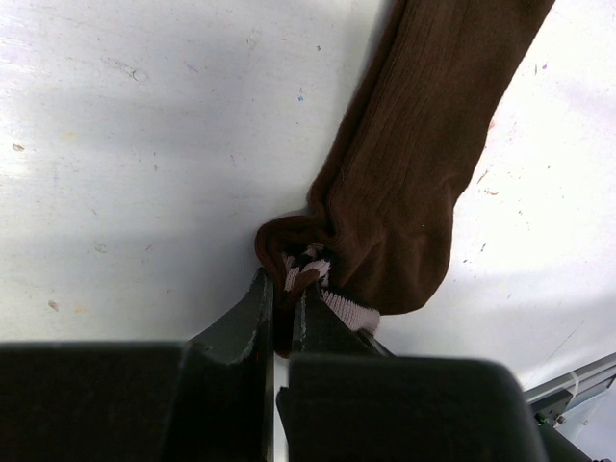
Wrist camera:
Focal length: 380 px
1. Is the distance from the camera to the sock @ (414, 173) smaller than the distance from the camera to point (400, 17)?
no
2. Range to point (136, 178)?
around 0.116 m
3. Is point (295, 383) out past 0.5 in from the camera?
yes
